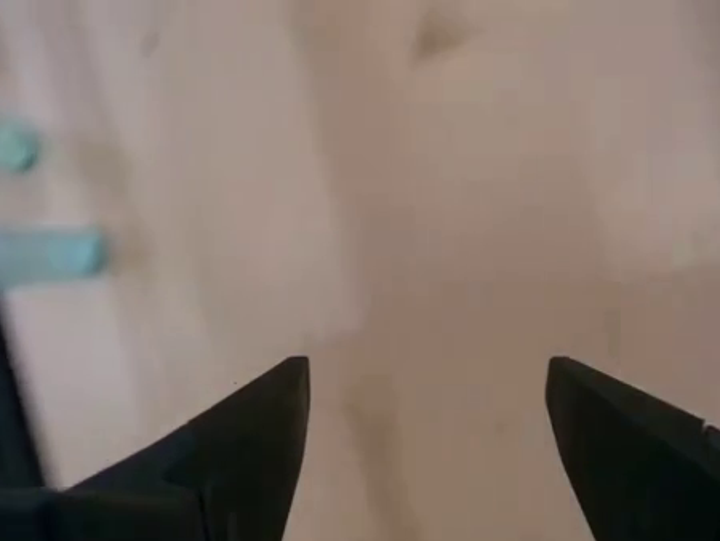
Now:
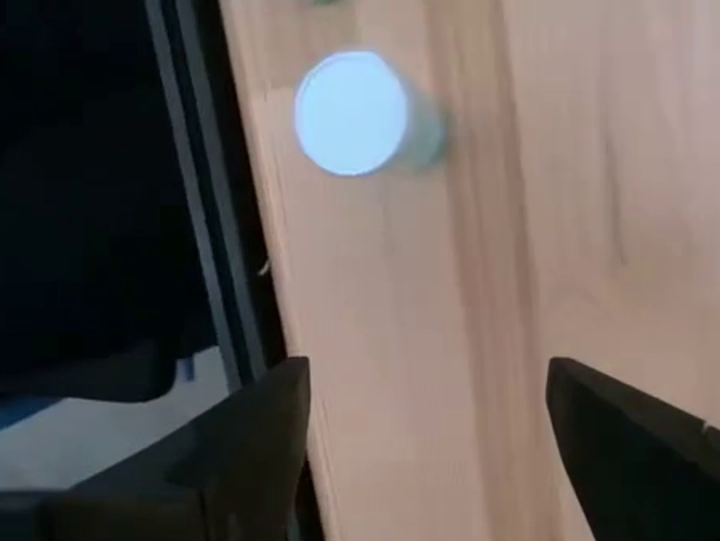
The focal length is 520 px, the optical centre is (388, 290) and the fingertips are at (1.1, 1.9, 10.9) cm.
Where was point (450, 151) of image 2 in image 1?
[112, 266]
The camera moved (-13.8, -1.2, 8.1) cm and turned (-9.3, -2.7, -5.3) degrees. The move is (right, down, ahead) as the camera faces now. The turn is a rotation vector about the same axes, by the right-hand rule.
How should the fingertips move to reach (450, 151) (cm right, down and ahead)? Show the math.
Match in image 1: (112, 266)
Lens distortion: small
Without the rotation = (112, 266) rotated by (9.3, 2.7, 5.3) degrees = (144, 157)
Shift in x = 144 - 450 = -306 px
Pixels from centre = 144 - 388 = -244 px
Depth = (focal length · move right - pixels from centre · move ahead) / shift = (520 · (-13.8) - (-244) · 8.1) / (-306) = (-7176 - (-1976.4)) / (-306) = -5199.6 / (-306) = 17.0 cm
Right of the camera = (x - centre x) · depth / focal length = (450 - 388) · 17.0 / 520 = 2.0 cm
Down from the camera = (y - centre y) · depth / focal length = (151 - 290) · 17.0 / 520 = -4.5 cm
From the fingertips = (right, down, depth) - fingertips = (2.0, -4.5, 17.0) - (1.1, 1.9, 10.9) = (0.9, -6.4, 6.1) cm
Between the fingers? no
